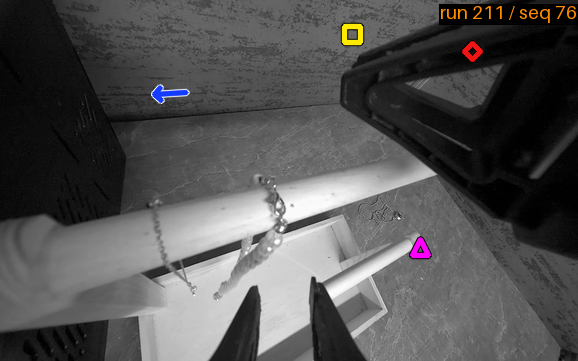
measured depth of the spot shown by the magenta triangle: 439mm
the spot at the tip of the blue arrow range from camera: 338mm
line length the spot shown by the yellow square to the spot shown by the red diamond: 418mm
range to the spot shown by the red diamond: 61mm
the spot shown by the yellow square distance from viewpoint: 400mm
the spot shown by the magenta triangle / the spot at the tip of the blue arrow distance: 586mm
